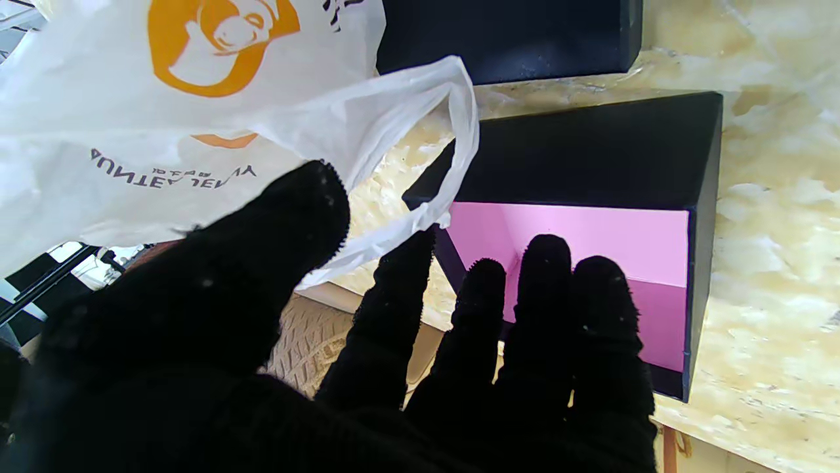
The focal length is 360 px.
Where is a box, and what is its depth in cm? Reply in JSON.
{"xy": [526, 40], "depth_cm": 15.0}
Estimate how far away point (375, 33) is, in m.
0.183
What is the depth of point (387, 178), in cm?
32.5
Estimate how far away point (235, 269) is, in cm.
6.0
